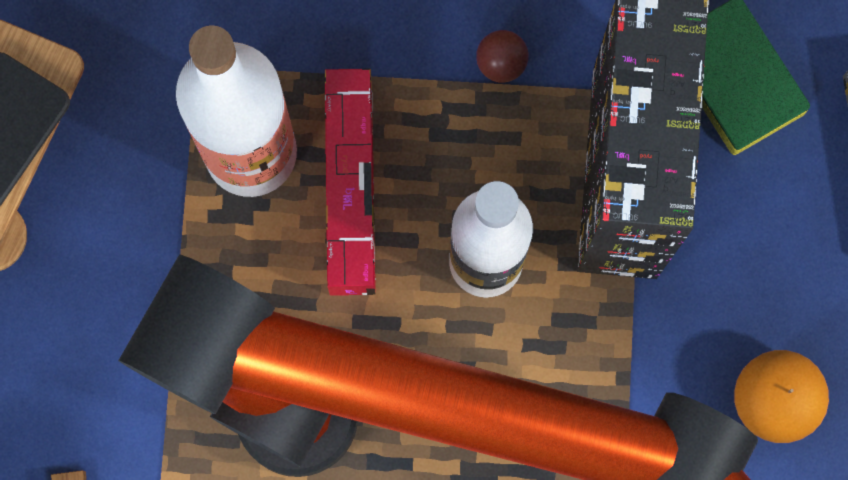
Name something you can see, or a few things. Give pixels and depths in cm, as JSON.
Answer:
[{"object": "ball", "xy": [502, 56], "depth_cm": 155.1}, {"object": "sponge", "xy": [746, 80], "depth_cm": 156.8}]

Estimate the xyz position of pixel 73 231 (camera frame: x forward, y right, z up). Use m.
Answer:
(1.569, -0.286, 0.007)

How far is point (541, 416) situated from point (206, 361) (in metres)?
0.24

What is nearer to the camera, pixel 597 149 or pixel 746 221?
pixel 597 149

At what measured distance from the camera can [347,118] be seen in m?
1.54

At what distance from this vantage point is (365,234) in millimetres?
1519

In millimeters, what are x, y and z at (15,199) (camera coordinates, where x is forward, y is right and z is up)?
(1447, -307, 30)

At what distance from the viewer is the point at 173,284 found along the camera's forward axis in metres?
1.24

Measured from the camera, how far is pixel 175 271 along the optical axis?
124.8 centimetres

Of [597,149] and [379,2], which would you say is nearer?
[597,149]

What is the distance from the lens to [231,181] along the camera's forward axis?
4.991 ft

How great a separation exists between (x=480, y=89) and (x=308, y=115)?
144mm

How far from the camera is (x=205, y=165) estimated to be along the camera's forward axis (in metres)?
1.58

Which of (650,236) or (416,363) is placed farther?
(650,236)

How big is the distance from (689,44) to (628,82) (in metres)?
0.05

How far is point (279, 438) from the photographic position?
132.4 cm

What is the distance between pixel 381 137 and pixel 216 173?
148 mm

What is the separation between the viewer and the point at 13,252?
1558 millimetres
